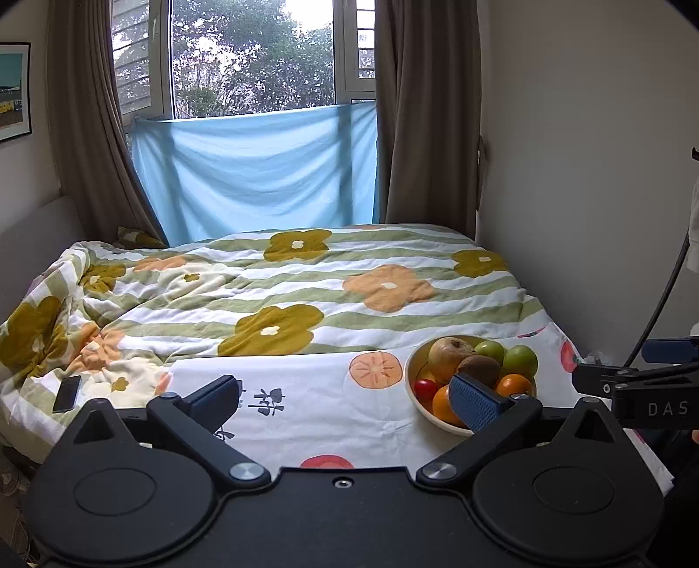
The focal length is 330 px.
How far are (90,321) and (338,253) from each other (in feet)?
3.166

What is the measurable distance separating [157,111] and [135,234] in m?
0.687

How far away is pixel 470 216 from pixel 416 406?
1.423 meters

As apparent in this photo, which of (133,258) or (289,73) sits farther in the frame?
(289,73)

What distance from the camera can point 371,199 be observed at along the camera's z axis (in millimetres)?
1767

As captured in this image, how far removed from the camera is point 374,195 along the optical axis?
1.733 metres

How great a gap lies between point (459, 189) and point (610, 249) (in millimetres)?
923

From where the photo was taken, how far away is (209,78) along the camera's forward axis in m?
1.315

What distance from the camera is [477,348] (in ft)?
1.536

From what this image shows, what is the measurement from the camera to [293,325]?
0.886m

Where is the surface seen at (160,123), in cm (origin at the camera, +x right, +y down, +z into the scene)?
(-96.9, -85.3, 133.9)

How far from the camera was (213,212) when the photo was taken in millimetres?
1637

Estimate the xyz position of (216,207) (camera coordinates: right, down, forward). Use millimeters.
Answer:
(-714, -421, 1627)

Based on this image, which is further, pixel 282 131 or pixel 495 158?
pixel 282 131

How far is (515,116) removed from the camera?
44.32 inches

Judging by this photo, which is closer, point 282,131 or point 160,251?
point 160,251

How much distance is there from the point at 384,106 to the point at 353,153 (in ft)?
1.044

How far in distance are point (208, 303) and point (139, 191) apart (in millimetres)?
952

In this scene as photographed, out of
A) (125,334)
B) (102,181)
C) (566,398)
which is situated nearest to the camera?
(566,398)

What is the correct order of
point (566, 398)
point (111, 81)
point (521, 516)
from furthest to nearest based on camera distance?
point (111, 81) → point (566, 398) → point (521, 516)

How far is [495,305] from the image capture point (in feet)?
3.071

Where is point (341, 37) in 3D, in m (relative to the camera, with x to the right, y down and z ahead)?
(-0.032, -1.266, 1.324)

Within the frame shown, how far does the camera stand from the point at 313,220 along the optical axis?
5.753 feet
